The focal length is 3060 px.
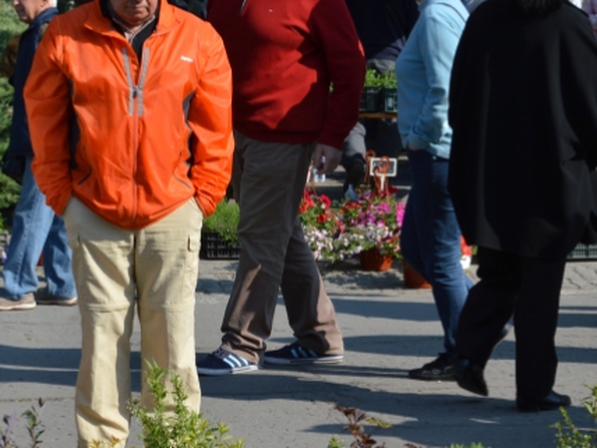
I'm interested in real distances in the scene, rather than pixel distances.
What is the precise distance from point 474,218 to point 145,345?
2.14m

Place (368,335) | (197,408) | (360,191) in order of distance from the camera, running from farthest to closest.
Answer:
(360,191) → (368,335) → (197,408)

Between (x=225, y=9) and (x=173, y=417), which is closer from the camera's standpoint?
(x=173, y=417)

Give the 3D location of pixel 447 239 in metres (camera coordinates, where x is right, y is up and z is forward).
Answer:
(0.67, -0.07, 13.81)

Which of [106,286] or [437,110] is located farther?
[437,110]

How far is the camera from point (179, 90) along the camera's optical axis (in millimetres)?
10439

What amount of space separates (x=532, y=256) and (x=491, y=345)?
0.75 meters

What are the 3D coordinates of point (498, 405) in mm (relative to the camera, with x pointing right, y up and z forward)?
(873, -791, 13385)

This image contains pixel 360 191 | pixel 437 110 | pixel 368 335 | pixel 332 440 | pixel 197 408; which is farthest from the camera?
pixel 360 191

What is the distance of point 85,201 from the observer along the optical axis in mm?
10470

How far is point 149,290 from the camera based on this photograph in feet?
35.2

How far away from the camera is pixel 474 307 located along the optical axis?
12905 mm

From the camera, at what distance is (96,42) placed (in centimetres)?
1032

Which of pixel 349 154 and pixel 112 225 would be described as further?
pixel 349 154

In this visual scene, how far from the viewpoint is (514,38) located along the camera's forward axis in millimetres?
12236

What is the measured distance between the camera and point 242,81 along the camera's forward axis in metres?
13.7

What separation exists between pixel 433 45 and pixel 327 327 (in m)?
2.02

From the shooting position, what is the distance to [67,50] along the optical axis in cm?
1031

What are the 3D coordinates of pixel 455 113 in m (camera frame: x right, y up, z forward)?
(0.65, 0.45, 12.66)

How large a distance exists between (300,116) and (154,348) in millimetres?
3039

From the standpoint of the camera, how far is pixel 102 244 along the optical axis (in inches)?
414

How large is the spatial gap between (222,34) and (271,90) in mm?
375

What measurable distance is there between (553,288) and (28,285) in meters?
5.91
